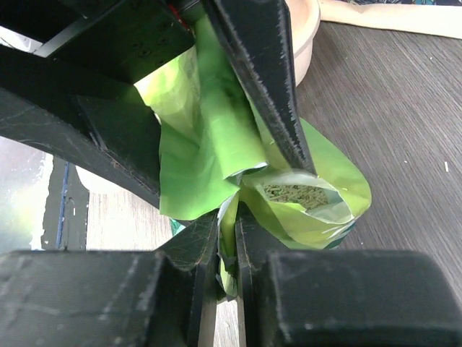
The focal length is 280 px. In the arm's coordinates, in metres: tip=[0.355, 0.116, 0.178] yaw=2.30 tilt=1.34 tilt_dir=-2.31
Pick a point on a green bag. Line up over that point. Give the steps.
Green bag: at (195, 144)
Going straight down, the gripper lands at: (226, 207)
Error right in the image ≈ -0.003 m
Error up in the image ≈ 0.021 m
Image right, in the arm's axes = (cos(yaw), sin(yaw)) = (cos(2.30), sin(2.30)) = (-0.666, 0.746)
Image up, in the arm's axes = (-sin(yaw), cos(yaw)) = (-0.746, -0.666)
Move = error right * image right + error up * image up = -0.003 * (-0.666, 0.746) + 0.021 * (-0.746, -0.666) = (-0.014, -0.016) m
Target = tip + move = (0.355, 0.116) + (-0.014, -0.016) = (0.341, 0.100) m
Length of the move = sqrt((-0.014)^2 + (-0.016)^2) = 0.021 m
Lined up to begin with (within 0.02 m)? 0.021 >= 0.02, so no
